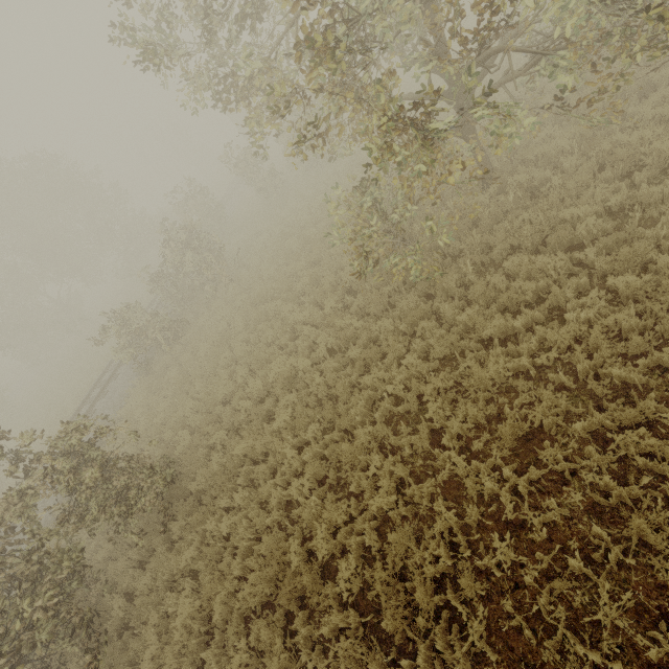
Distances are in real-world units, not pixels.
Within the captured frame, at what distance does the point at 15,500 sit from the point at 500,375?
9.95m

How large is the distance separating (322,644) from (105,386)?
1655 centimetres

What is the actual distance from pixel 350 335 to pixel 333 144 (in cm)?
585

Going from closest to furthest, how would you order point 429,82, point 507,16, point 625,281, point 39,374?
point 507,16 → point 625,281 → point 429,82 → point 39,374

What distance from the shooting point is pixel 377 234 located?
787 centimetres

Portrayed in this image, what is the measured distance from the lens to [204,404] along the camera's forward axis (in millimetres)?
11750

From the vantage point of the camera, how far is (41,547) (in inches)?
283

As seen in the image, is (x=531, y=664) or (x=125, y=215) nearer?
(x=531, y=664)

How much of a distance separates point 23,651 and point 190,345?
1044cm

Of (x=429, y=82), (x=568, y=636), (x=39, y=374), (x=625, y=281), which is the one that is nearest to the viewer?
(x=568, y=636)

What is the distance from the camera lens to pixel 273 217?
778 inches

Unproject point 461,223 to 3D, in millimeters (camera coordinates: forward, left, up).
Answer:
(9188, -3488, 3058)

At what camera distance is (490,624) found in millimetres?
4445

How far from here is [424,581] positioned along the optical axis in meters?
5.02

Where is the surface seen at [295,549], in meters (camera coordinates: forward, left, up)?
(6.17, 0.72, -3.96)

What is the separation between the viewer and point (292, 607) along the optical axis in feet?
19.0

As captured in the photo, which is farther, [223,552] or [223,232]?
[223,232]

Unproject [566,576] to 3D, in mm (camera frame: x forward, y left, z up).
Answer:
(4320, -2990, -3125)

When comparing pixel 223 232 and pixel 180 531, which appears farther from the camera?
pixel 223 232

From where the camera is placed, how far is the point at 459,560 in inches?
199

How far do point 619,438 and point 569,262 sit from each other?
3862 mm

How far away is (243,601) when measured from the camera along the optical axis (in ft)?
20.3

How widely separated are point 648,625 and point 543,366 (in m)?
3.59
